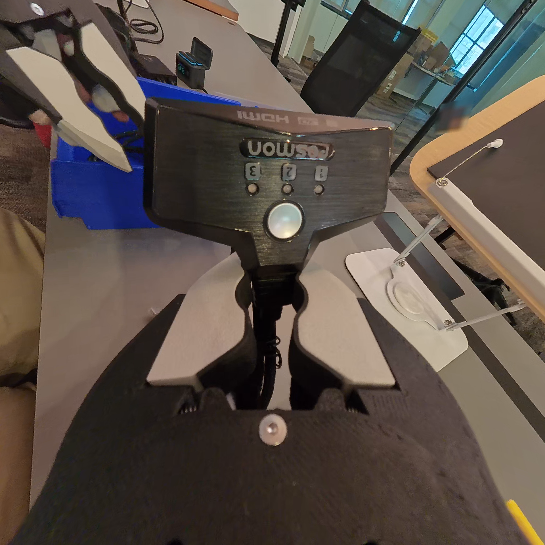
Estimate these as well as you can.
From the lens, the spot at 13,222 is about 283 mm away.
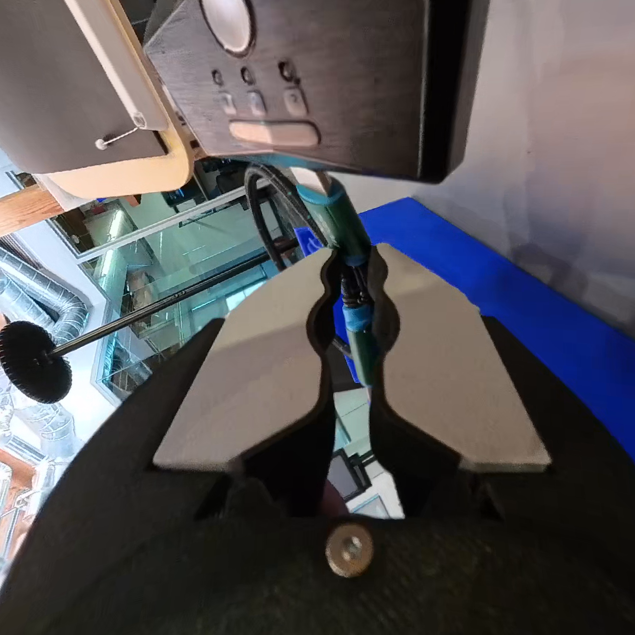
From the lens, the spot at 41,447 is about 3260 mm away.
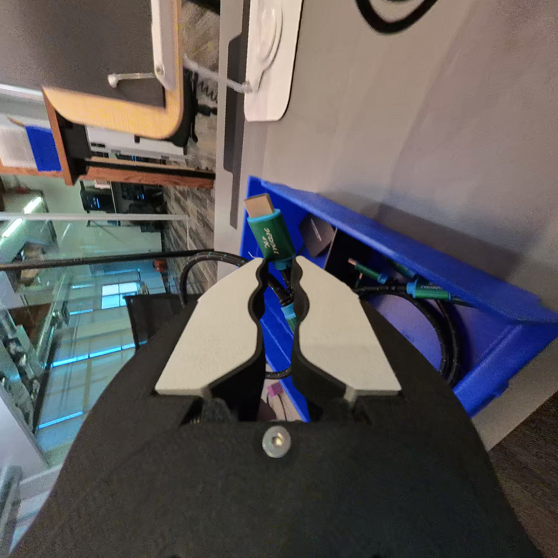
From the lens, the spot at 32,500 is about 3381 mm away.
